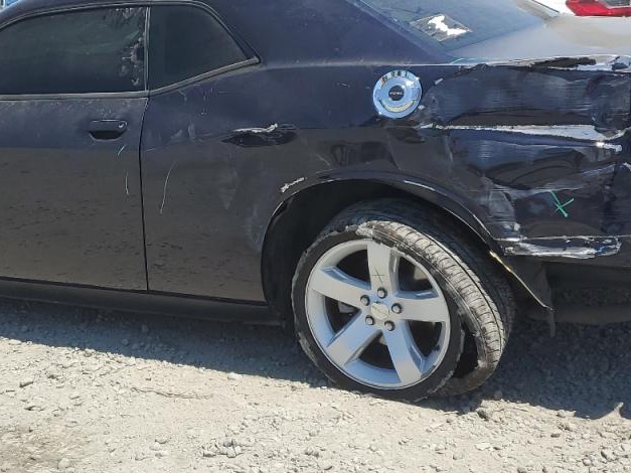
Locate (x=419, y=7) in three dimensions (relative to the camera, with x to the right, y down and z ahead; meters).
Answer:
(0.39, -0.87, 3.59)

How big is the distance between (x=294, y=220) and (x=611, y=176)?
3.77 ft

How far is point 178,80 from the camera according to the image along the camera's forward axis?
12.0 ft

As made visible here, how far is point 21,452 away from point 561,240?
1.99 metres

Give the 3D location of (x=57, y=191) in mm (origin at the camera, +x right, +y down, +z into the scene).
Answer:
(-1063, -184, 3863)

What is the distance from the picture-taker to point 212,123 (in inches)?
139

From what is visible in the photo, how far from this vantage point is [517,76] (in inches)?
120

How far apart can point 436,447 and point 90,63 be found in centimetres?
206

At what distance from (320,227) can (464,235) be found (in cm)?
57

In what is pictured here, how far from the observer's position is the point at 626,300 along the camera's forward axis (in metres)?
3.27

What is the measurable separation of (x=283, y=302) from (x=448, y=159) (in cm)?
93

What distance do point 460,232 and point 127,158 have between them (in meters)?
1.32

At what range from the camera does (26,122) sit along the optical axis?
3.94 meters

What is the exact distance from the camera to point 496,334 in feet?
10.7

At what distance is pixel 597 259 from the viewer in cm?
307

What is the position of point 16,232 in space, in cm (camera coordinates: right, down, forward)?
(-129, -1, 404)

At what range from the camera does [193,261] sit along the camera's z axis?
3698mm

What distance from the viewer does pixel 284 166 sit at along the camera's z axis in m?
3.41

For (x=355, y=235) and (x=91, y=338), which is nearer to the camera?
(x=355, y=235)

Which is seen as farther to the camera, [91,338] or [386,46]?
[91,338]
